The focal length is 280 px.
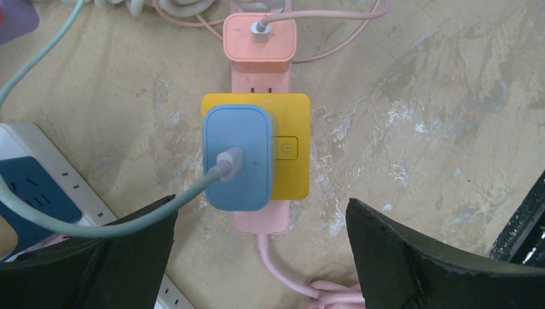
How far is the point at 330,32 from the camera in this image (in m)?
0.23

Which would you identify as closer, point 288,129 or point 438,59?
point 288,129

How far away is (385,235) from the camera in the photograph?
9.7 centimetres

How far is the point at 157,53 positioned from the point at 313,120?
0.14 metres

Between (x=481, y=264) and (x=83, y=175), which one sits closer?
(x=481, y=264)

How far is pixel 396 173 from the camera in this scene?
0.25m

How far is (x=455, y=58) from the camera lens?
0.24 m

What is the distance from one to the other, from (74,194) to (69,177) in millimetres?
16

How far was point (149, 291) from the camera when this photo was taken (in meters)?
0.11

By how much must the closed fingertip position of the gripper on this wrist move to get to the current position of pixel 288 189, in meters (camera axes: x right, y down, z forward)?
(0.015, -0.006, 0.005)

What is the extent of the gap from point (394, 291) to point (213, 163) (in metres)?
0.08

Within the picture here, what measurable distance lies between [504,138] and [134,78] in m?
0.33

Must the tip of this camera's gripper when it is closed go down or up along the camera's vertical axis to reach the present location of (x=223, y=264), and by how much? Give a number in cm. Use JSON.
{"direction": "down", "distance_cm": 7.3}

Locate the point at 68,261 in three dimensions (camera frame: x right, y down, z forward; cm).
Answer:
(-5.1, 2.6, 6.7)

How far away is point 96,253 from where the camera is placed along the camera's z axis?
0.08 metres

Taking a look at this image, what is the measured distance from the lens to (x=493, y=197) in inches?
9.95

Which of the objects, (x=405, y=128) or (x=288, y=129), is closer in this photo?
(x=288, y=129)

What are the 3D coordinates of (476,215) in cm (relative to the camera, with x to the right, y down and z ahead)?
(18.6, 5.5, 25.4)

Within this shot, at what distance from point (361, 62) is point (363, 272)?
17.7 centimetres

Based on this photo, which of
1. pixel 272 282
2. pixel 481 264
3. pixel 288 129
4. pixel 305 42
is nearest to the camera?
pixel 481 264

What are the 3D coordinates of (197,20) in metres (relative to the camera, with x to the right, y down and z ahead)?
(-0.065, -0.112, 0.224)

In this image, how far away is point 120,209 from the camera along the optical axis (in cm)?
23.9

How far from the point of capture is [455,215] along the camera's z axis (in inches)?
9.96

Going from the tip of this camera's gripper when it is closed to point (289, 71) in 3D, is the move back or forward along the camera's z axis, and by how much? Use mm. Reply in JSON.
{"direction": "forward", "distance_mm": 53}

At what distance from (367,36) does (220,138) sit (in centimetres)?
18.4

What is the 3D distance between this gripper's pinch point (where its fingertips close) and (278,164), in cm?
2.2

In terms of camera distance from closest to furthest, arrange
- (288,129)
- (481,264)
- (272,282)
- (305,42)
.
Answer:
(481,264) → (288,129) → (305,42) → (272,282)
